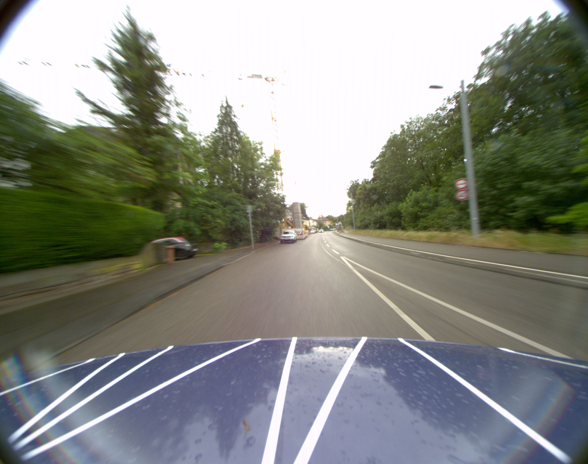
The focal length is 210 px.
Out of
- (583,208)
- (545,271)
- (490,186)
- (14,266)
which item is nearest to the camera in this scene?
(14,266)

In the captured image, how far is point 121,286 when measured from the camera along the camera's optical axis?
21.2ft

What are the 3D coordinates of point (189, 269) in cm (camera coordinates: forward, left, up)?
(929, 473, -157)

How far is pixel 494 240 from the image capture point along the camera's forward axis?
9865 millimetres

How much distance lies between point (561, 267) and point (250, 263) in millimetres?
11397

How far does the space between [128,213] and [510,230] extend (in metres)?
18.3

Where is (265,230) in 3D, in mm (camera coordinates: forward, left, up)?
(32768, 4637, 567)

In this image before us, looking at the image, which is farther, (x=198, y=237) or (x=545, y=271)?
(x=198, y=237)

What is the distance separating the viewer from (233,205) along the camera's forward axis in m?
19.5

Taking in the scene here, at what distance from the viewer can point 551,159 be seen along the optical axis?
1012 centimetres

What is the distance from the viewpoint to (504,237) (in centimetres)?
932

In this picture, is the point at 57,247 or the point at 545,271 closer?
the point at 57,247

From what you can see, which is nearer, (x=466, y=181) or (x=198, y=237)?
(x=466, y=181)

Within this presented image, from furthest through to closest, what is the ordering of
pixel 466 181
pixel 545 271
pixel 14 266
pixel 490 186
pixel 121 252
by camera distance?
pixel 490 186 > pixel 466 181 > pixel 121 252 > pixel 545 271 > pixel 14 266

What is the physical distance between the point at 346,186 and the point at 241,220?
46.4 m

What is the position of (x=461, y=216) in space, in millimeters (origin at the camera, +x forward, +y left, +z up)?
(15718, -12647, 1338)

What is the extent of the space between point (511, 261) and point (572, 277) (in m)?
2.24

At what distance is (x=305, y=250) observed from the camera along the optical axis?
1663 cm

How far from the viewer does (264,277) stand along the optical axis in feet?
25.2

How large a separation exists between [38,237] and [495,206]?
18843 millimetres

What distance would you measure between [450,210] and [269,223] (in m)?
19.8

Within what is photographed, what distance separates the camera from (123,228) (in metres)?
6.84

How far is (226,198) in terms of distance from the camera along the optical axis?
1807 cm
